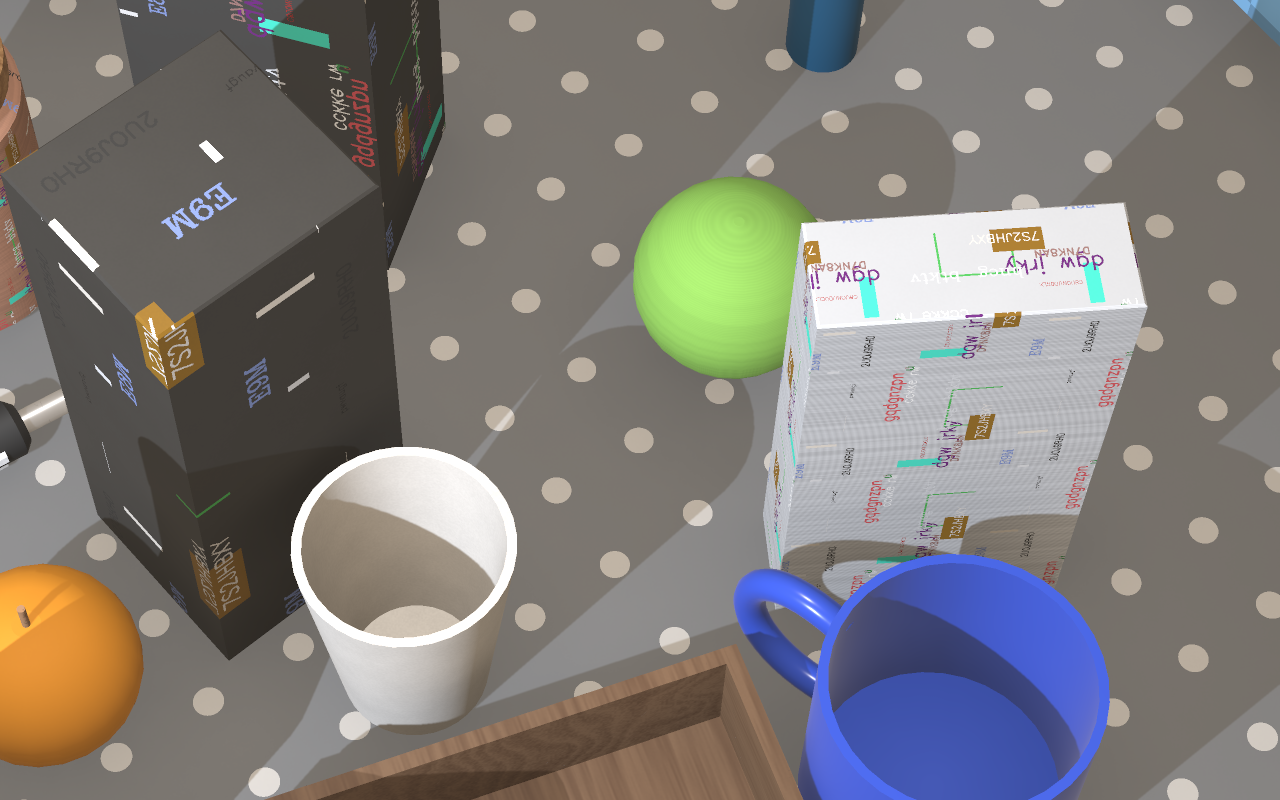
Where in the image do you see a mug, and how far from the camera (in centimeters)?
[938,682], 92.4 centimeters

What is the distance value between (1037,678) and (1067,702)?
17 millimetres

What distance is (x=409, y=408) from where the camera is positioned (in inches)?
38.35

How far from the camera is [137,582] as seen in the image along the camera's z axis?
3.080 ft

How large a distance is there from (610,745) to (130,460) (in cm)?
17.2

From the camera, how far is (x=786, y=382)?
86.8cm

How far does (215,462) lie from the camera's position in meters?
0.826

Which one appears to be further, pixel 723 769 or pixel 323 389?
pixel 723 769

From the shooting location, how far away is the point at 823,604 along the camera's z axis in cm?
86.2

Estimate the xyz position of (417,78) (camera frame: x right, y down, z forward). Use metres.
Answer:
(-0.074, -0.107, 0.968)

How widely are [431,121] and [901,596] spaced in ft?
0.833

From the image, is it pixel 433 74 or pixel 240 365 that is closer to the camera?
pixel 240 365

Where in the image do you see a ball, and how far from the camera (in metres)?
(721, 275), 0.931 metres

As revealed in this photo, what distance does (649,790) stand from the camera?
2.965 ft

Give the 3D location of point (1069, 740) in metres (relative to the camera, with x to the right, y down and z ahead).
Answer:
(0.131, 0.104, 0.887)

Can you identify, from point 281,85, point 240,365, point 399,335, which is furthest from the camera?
point 399,335

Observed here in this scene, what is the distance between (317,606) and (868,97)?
31.6cm

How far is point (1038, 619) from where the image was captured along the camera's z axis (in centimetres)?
87.0

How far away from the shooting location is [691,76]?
1.047m
